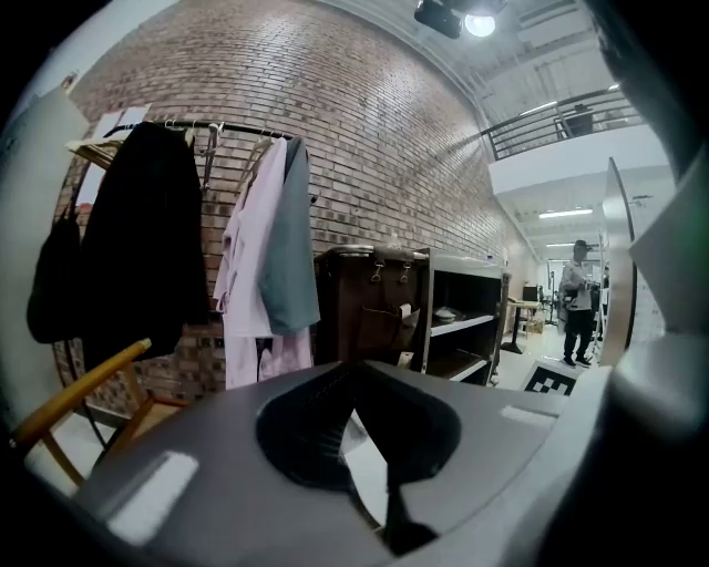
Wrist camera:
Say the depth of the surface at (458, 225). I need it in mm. Approx. 1489 millimetres
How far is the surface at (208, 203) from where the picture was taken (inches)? Approx. 21.9 inches
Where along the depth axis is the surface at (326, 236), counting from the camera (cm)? Approx. 84.5 centimetres
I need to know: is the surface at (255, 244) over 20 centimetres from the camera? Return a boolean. True
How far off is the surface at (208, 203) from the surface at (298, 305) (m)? Approx. 0.693 metres
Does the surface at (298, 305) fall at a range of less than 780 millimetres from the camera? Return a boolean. True
